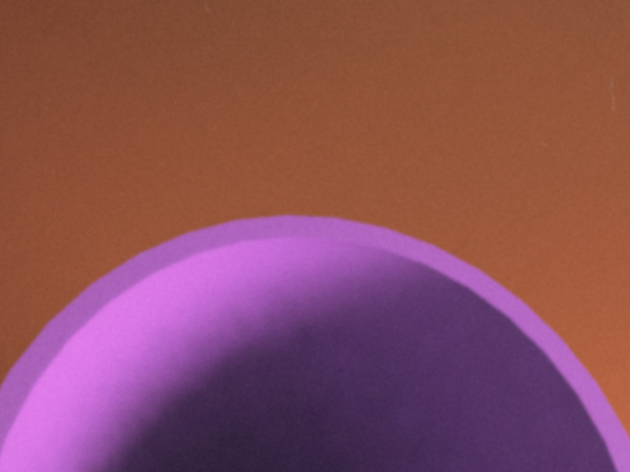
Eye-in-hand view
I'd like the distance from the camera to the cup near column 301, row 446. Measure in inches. 5.5 in.
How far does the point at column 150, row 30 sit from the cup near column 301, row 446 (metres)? 0.152 m.
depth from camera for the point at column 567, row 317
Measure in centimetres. 21.0 cm.
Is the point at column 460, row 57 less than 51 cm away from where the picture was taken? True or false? True.
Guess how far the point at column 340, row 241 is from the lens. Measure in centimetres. 8.9 cm.
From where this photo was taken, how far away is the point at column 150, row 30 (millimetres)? 235 mm.
